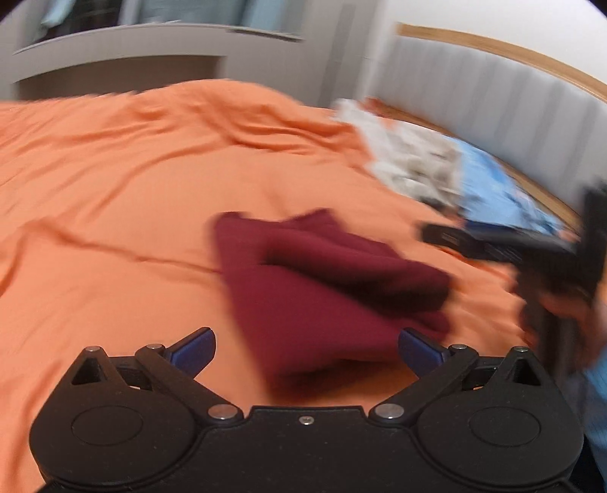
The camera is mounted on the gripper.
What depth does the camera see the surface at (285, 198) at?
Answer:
18.6 inches
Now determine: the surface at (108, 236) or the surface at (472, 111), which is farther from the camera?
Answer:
the surface at (472, 111)
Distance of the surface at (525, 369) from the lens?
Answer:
2.8 inches
